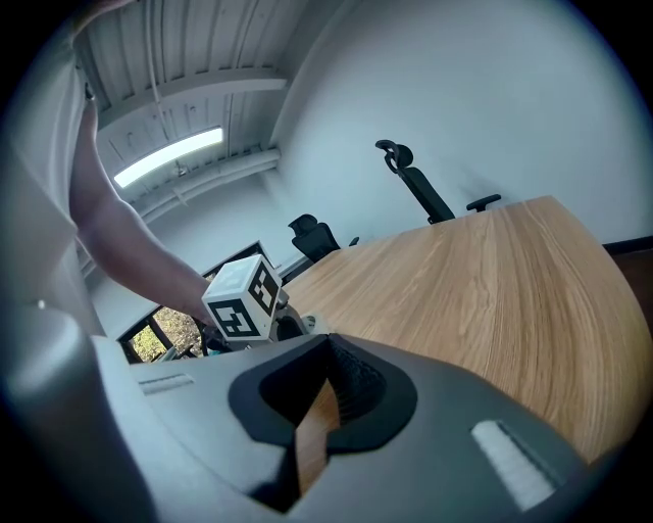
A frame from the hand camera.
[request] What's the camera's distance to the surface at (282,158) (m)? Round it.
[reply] About 2.24m from the camera.
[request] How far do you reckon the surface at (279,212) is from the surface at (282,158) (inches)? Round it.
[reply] About 39in apart.
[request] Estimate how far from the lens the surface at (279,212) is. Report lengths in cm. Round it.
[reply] Roughly 284cm.
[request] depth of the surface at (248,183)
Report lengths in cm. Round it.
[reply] 258cm, roughly.
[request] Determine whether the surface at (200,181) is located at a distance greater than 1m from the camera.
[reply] Yes
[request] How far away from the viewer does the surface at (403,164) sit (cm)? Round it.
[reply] It's 71cm away.
